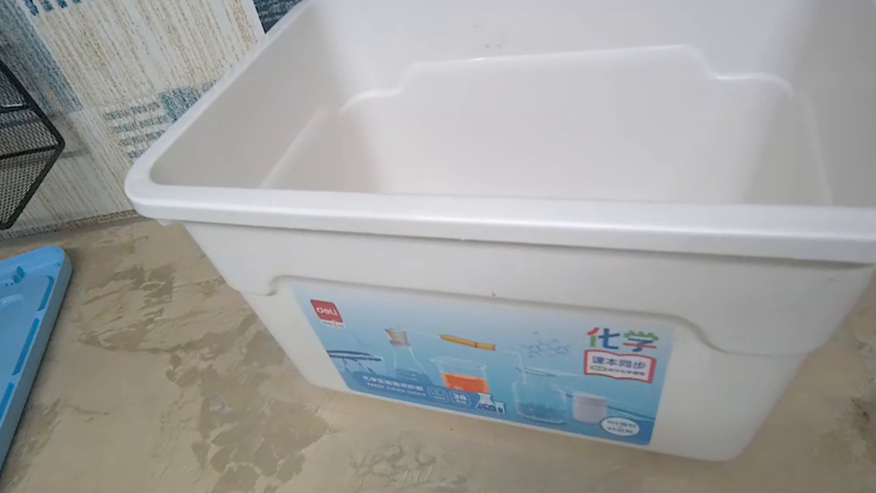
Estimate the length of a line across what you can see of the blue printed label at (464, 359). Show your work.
Real span ≈ 17.9 cm
Endpoints: (321, 341), (662, 385)
Span in the image = sqrt((662 - 321)^2 + (385 - 341)^2) = 344 px
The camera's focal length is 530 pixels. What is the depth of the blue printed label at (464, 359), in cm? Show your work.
Depth = focal length * real span / span in the image = 530 * 17.9 / 344 = 27.6 cm
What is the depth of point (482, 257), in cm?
20.4
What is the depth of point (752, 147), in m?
0.328
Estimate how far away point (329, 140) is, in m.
0.387
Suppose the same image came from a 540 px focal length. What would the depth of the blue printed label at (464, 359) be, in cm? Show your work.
Depth = focal length * real span / span in the image = 540 * 17.9 / 344 = 28.1 cm
